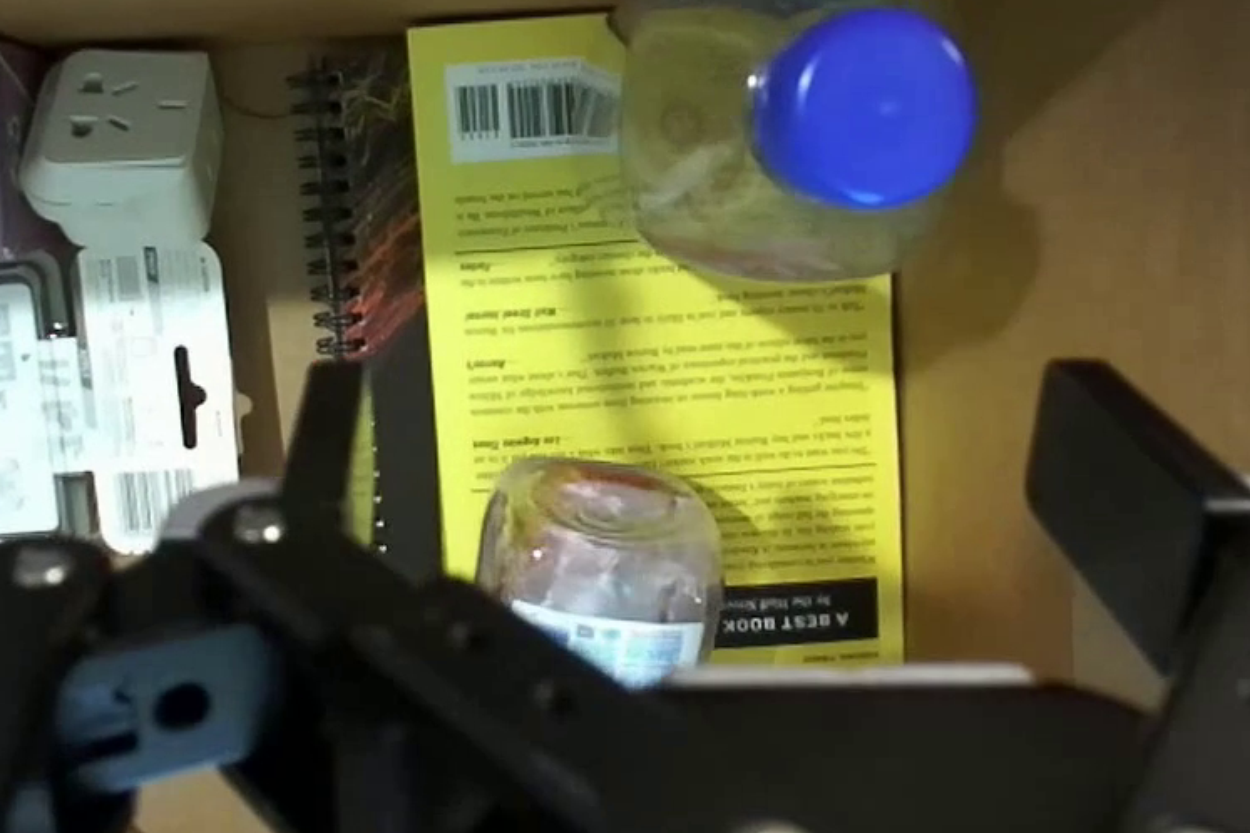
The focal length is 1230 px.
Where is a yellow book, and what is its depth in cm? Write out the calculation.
Location: (611, 358)
Edges: (431, 359), (890, 328)
Span in the image = sqrt((890 - 431)^2 + (359 - 328)^2) = 460 px
True span: about 13.7 cm
Distance = focal length * true span / span in the image = 1230 * 13.7 / 460 = 36.6 cm
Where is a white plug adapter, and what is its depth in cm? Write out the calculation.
Location: (119, 169)
Edges: (121, 52), (121, 245)
Span in the image = 245 - 52 = 193 px
True span: about 5.7 cm
Distance = focal length * true span / span in the image = 1230 * 5.7 / 193 = 36.3 cm
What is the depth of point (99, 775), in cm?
11.1
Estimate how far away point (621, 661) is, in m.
0.31
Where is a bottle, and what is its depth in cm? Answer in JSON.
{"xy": [797, 77], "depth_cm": 18.0}
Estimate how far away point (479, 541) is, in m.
0.37
